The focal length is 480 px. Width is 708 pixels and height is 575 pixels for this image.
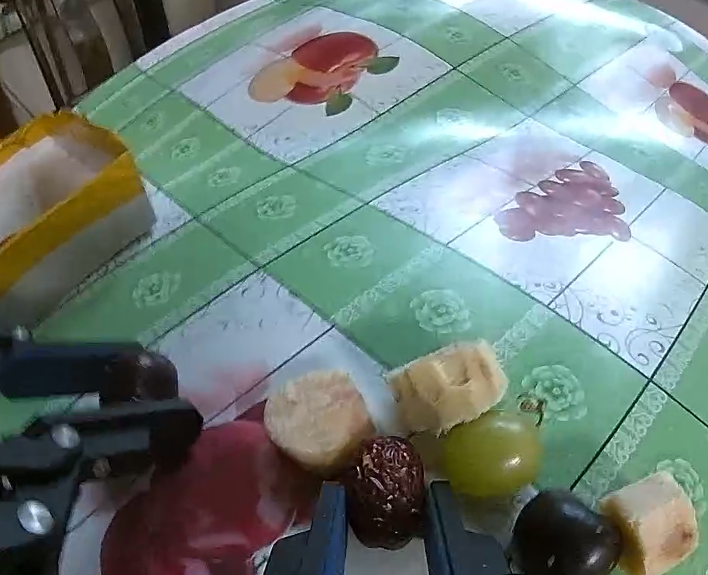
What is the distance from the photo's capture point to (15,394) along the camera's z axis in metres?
0.119

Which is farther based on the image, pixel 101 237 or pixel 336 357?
pixel 101 237

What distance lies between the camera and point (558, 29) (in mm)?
319

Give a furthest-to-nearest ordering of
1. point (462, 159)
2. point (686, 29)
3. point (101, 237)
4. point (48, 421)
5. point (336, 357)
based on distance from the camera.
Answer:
point (686, 29) > point (462, 159) > point (101, 237) > point (336, 357) > point (48, 421)

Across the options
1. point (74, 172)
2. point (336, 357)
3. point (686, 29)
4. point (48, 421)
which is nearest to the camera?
point (48, 421)

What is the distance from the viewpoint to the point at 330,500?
10.4cm

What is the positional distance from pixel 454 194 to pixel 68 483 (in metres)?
0.195

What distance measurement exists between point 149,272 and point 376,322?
0.360 feet

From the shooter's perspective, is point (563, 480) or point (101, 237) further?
point (101, 237)

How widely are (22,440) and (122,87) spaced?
345 mm

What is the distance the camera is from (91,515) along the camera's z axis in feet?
0.408

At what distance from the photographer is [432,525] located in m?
0.094

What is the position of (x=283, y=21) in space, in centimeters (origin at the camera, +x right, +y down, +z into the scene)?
(-5.8, -22.1, 34.6)

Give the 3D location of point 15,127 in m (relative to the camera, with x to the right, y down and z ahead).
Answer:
(-1.420, -0.755, 1.578)

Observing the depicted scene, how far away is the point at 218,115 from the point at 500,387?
258mm

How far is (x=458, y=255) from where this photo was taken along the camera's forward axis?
0.190 m

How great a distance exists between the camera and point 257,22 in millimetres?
354

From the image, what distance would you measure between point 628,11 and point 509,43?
0.176 metres

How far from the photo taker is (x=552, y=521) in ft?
0.315

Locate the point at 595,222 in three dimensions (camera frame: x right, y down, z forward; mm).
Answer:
(111, -34, 202)

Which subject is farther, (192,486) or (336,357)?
(336,357)

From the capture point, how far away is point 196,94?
310mm

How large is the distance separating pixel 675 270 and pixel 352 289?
142 mm
